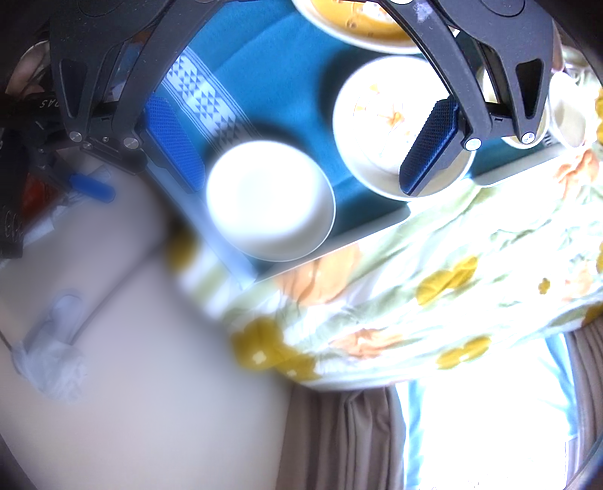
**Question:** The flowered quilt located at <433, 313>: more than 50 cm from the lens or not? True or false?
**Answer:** true

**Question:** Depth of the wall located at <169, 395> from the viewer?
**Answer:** 66.5 cm

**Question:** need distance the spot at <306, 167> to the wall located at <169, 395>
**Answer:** 89.8 cm

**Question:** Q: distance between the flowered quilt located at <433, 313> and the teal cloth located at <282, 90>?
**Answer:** 69.0 cm

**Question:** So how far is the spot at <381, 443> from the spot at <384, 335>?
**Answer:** 68.0 cm

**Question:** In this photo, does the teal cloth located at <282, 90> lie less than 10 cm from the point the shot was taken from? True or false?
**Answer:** false

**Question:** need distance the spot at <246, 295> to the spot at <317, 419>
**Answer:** 87.1 cm

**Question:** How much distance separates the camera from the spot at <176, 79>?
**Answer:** 21.2 cm

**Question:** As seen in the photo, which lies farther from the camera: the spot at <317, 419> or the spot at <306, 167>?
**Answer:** the spot at <317, 419>

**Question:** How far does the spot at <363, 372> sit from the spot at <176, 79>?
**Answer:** 104.5 cm

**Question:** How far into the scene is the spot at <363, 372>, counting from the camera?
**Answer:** 84.8 cm

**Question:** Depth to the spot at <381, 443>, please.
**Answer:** 82.4 cm

